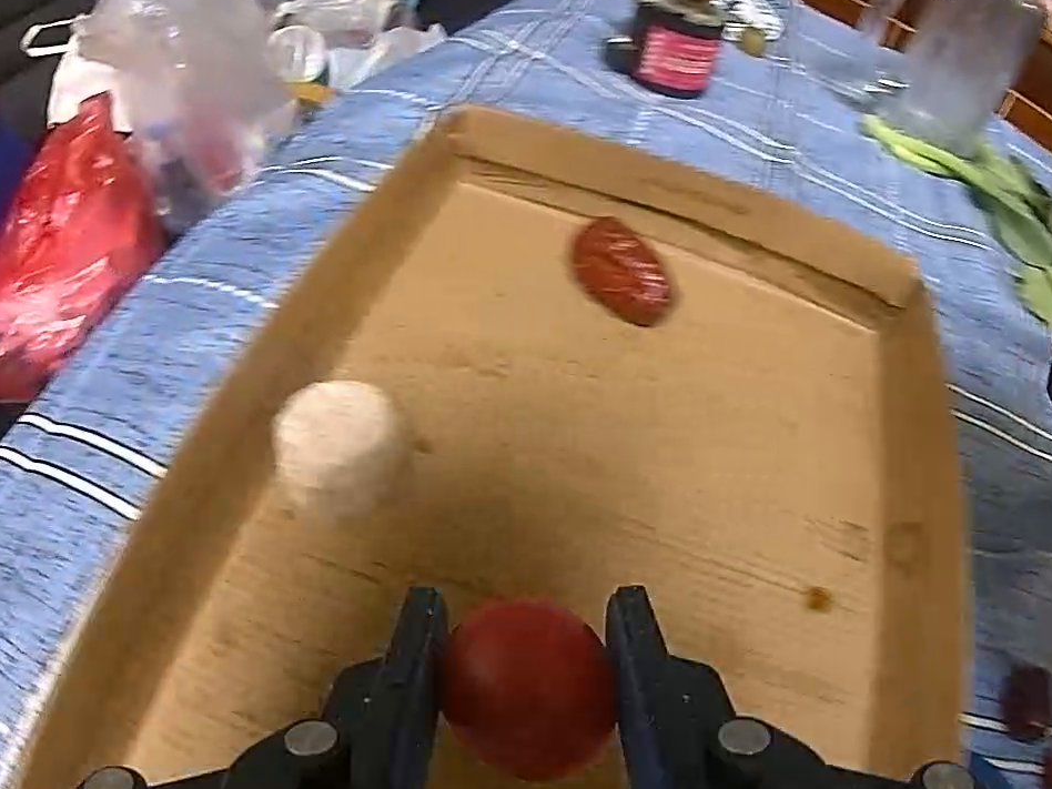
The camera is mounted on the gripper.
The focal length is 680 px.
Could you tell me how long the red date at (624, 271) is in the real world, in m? roughly 0.044 metres
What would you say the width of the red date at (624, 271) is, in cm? roughly 2.9 centimetres
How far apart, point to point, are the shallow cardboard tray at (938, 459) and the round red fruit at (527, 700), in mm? roughly 174 millimetres
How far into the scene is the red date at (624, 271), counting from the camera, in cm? roughly 23.1 centimetres
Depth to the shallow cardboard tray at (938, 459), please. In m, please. roughly 0.198 metres
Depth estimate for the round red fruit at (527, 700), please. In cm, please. roughly 9.5 centimetres
